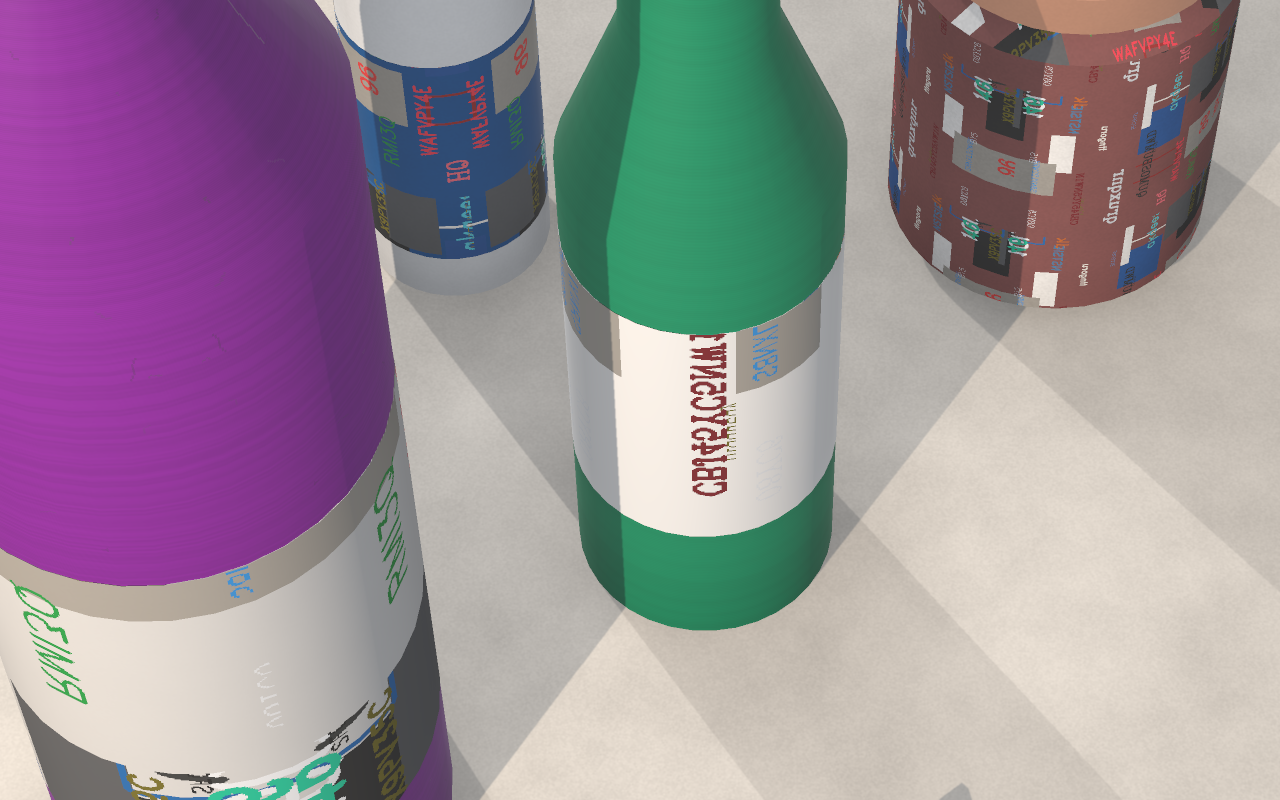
Q1. How far is point [735, 583] from me, looking through this camera?
Options: 128.3 cm | 74.8 cm | 220.0 cm
A1. 74.8 cm

Q2. what is distance of point [589, 430] to the camera
Options: 711.9 cm | 331.9 cm | 72.1 cm | 154.7 cm
A2. 72.1 cm

Q3. Does the gap between the lens and point [1068, 650] exceed 95 cm?
Options: Yes | No
A3. No

Q4. From the camera, how far is point [736, 353]?
Options: 67.7 cm | 238.2 cm | 127.0 cm
A4. 67.7 cm

Q5. how far away is point [702, 445] from the camera in this shot
Options: 32.9 cm | 48.1 cm | 70.2 cm | 102.6 cm
A5. 70.2 cm

Q6. Tell me how far into the scene point [89, 447] sits, measured from the camera.
Options: 55.5 cm | 8.6 cm | 16.0 cm | 29.8 cm
A6. 55.5 cm

